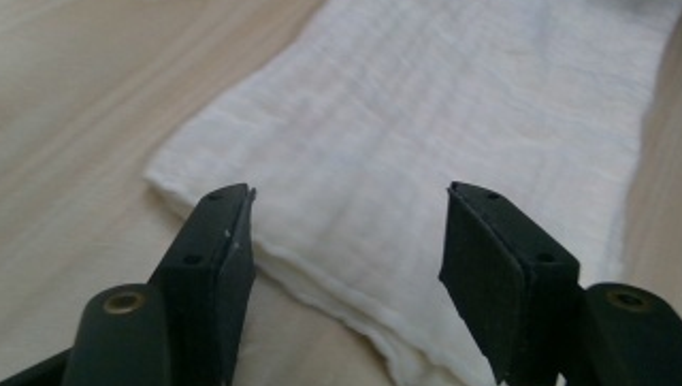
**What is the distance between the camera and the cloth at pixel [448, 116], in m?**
The cloth at pixel [448, 116] sits about 0.177 metres away.

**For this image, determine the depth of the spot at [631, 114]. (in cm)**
Depth: 21.4 centimetres.

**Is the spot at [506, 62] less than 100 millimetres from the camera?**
No

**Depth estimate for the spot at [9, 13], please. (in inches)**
Estimated at 5.6 inches.

